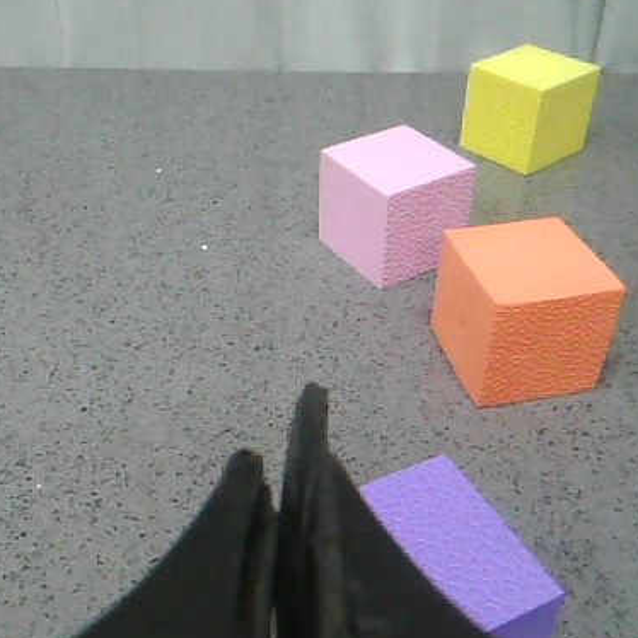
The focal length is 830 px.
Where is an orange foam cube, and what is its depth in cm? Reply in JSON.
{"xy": [527, 302], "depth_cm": 34.9}
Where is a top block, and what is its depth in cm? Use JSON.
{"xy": [527, 92], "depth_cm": 53.2}
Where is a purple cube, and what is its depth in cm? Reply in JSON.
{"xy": [449, 531], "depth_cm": 25.7}
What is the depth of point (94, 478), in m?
0.352
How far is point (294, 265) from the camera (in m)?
0.478
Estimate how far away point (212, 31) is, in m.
0.696
